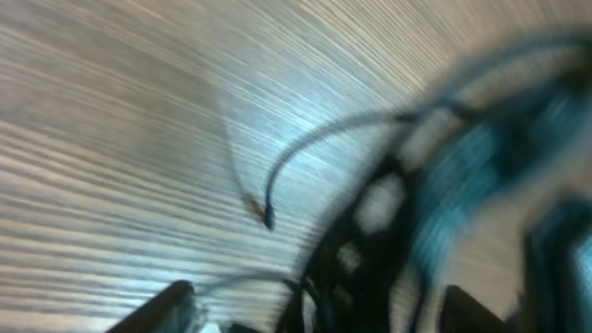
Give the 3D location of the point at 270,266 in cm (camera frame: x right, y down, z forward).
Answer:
(-1.9, 7.6, 32.8)

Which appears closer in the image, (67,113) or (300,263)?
(67,113)

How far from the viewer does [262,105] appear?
0.268m

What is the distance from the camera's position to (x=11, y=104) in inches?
7.66

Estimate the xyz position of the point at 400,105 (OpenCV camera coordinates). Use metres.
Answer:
(0.085, -0.049, 0.342)

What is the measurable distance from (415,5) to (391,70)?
50mm

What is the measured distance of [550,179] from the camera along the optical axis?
0.580 m

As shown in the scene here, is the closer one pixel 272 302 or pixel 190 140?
pixel 190 140

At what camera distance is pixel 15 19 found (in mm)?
183

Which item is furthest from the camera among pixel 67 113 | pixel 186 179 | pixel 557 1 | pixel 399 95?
pixel 557 1

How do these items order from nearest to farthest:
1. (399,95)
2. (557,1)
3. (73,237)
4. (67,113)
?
(67,113) → (73,237) → (399,95) → (557,1)

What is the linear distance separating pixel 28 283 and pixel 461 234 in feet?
1.379

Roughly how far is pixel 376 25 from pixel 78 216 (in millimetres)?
222

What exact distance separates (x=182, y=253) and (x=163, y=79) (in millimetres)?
113

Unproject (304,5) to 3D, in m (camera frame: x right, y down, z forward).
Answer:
(0.005, -0.098, 0.257)

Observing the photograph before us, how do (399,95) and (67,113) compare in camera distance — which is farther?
(399,95)

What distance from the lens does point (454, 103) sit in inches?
15.08

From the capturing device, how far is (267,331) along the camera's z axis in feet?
1.166

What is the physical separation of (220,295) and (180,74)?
162 millimetres

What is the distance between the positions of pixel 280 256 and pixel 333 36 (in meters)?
0.166

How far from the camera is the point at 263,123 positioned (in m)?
0.273

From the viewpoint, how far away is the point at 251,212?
11.70 inches

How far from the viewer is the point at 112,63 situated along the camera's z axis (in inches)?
8.30
